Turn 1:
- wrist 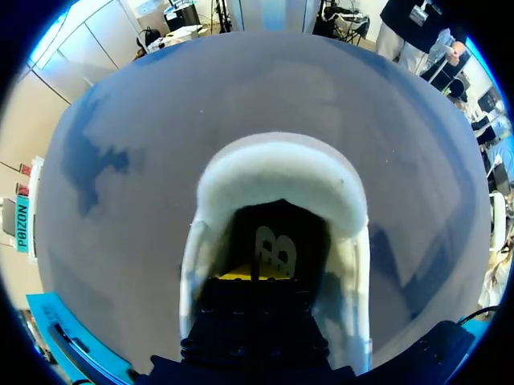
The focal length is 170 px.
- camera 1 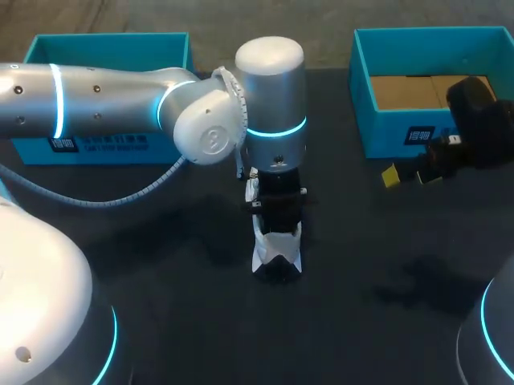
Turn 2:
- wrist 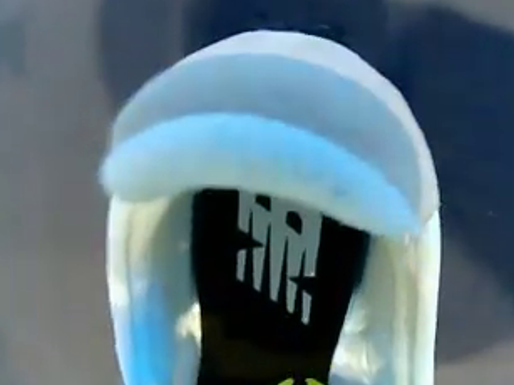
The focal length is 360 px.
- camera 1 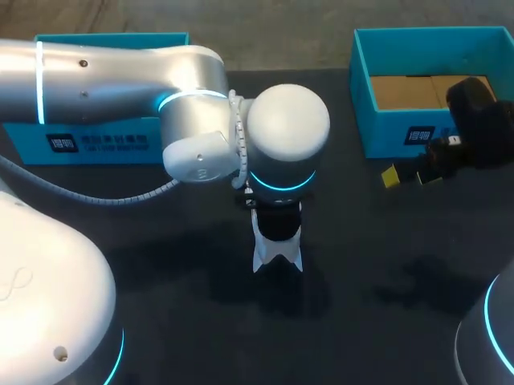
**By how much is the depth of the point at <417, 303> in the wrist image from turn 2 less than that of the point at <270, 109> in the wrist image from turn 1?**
98 millimeters.

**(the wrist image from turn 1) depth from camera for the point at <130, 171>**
169 millimeters.

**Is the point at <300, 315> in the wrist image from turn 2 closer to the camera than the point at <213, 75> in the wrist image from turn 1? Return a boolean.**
True

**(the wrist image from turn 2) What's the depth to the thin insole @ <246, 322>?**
126 millimeters.

